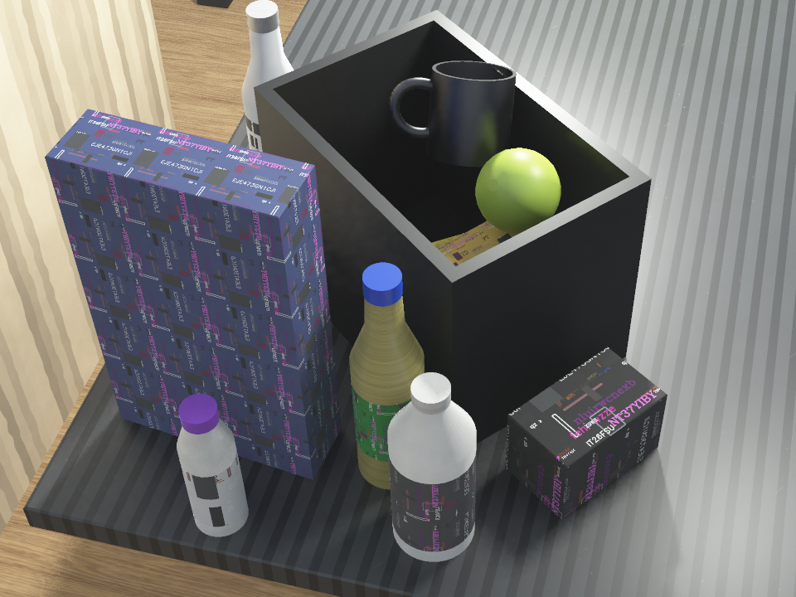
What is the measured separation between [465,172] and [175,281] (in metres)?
0.40

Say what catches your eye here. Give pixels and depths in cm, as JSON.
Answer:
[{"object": "mug", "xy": [462, 111], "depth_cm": 112.8}]

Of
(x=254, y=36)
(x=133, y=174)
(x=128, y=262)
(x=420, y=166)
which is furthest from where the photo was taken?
(x=420, y=166)

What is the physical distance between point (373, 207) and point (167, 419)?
0.915 ft

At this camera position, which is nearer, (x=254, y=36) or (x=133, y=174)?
(x=133, y=174)

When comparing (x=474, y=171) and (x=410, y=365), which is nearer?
(x=410, y=365)

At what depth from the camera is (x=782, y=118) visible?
4.790ft

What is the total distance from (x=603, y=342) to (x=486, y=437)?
0.449ft

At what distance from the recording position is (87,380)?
2.03 m

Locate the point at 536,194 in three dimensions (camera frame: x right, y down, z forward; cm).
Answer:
(11.5, -8.6, 109.0)

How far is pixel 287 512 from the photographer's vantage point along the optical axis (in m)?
1.12

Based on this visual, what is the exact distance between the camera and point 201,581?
1.78 metres

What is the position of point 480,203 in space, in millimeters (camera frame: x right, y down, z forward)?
(70, -81, 1115)

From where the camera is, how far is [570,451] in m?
1.06

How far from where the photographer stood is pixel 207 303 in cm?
101.9

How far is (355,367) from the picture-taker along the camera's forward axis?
103.9 cm

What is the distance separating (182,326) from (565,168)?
360mm

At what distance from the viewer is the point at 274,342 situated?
102.0 cm
